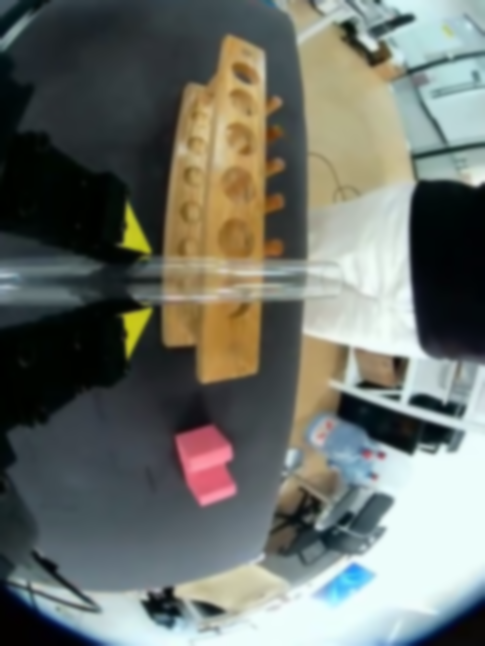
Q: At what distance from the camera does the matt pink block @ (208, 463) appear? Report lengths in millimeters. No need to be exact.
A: 195 millimeters.
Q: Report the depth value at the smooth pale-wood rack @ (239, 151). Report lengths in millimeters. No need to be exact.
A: 115 millimeters.
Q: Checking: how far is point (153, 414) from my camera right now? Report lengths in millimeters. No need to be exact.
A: 201 millimeters.
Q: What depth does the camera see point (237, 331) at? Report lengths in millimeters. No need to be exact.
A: 129 millimeters.
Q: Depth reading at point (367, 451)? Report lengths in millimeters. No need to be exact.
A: 1246 millimeters.
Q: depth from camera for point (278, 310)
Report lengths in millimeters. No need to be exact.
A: 253 millimeters.
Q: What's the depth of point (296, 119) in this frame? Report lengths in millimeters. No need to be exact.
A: 222 millimeters.
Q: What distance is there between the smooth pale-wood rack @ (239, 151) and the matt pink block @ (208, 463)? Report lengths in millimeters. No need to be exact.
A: 240 millimeters.
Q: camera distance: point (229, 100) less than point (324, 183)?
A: Yes.
